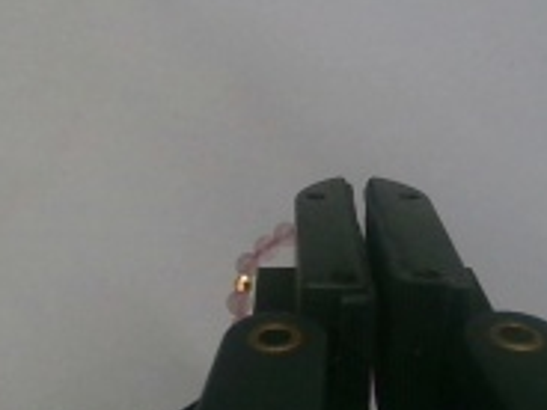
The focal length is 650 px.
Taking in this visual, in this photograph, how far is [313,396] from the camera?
0.202 ft

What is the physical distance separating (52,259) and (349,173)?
84mm

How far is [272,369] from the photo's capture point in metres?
0.066

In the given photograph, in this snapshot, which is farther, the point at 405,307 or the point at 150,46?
the point at 150,46

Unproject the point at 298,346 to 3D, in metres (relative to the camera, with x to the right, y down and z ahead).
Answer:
(0.003, 0.015, 0.069)

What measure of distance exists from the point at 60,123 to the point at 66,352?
0.215ft

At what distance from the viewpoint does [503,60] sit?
0.200m

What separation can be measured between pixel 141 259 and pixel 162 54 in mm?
65

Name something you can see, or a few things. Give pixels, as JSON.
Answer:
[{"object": "gold bead", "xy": [245, 280]}]

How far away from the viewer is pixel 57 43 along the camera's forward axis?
0.646ft

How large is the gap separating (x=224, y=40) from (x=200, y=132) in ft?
0.109

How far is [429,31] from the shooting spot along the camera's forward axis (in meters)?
0.204

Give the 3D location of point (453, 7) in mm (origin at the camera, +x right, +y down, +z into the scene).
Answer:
(59, -64, 208)

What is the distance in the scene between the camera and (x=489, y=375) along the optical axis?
0.064 m

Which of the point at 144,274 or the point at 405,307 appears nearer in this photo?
the point at 405,307

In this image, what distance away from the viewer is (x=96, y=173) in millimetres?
181

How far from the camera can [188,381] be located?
16.0cm

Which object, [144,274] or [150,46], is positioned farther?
[150,46]
